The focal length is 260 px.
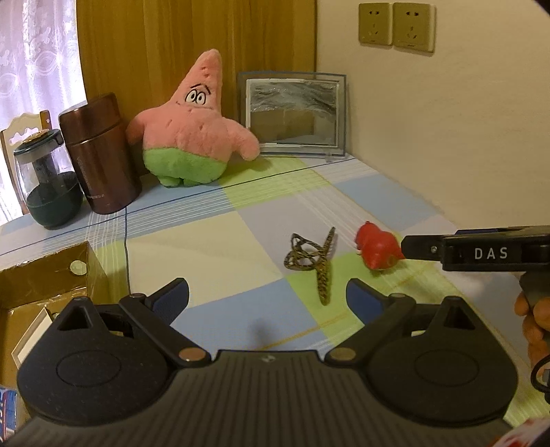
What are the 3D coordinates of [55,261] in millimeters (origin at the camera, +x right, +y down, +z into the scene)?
(-254, 51, 225)

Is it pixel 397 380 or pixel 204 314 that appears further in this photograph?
pixel 204 314

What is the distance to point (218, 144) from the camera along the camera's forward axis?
0.40m

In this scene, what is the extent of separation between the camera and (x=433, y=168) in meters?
0.36

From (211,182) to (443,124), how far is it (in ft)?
1.33

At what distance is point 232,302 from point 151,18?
490mm

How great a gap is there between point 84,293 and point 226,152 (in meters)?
0.31

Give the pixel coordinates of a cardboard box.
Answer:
(45, 275)

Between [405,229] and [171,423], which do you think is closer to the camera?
[171,423]

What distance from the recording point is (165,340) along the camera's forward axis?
6.5 cm

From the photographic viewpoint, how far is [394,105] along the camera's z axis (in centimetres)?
39.0

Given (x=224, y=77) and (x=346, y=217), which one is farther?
(x=224, y=77)

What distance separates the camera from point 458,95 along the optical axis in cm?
26.8

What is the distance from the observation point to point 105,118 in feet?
1.06

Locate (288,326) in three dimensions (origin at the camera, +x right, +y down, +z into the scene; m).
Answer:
(0.019, 0.104, 0.233)

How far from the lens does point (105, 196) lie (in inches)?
14.67

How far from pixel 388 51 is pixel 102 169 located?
0.53 m

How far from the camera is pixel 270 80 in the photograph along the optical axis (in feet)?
1.52
